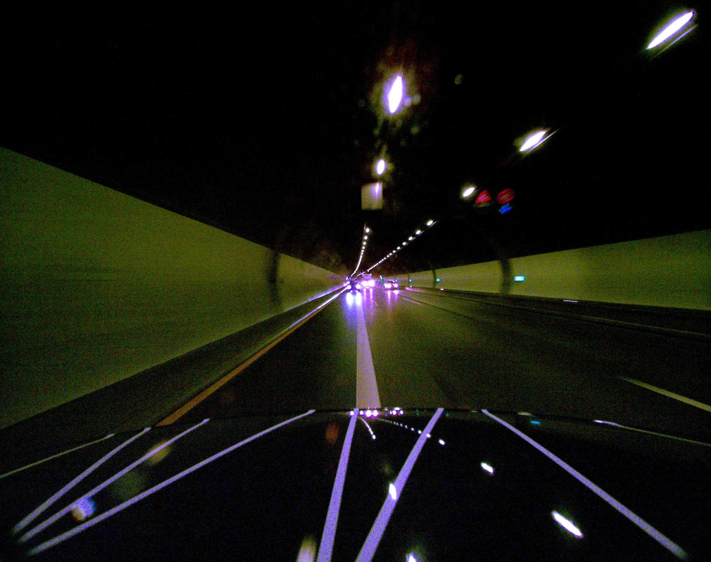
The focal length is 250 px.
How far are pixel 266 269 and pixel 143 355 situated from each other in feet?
21.8

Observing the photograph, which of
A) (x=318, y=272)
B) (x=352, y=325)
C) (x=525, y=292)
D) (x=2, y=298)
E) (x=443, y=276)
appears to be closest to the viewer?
(x=2, y=298)

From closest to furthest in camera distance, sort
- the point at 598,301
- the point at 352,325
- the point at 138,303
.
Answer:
the point at 138,303 < the point at 352,325 < the point at 598,301

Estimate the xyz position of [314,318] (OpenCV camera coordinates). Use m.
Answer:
(-1.94, 1.60, 11.50)

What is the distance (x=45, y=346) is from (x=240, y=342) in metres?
3.81

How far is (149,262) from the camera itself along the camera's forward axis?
477cm

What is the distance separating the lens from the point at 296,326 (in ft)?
30.6

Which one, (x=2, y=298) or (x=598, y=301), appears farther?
(x=598, y=301)

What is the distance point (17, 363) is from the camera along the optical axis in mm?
2835

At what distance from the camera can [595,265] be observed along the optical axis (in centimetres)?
1355

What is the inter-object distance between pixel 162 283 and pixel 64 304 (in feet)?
5.69

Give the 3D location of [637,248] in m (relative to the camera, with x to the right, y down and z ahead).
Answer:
(12.75, -1.60, 11.34)

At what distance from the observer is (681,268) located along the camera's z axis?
390 inches

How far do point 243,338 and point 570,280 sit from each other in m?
18.1

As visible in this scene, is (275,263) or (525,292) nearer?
(275,263)

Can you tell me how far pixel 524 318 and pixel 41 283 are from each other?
1211cm

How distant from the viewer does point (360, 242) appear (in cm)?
3704

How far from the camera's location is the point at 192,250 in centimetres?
596

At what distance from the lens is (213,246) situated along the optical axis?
6.77 metres

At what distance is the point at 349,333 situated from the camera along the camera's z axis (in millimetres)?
8084

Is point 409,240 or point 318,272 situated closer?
point 318,272

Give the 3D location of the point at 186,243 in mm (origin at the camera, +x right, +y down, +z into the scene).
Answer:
(-3899, -921, 5731)

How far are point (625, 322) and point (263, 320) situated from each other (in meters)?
11.3
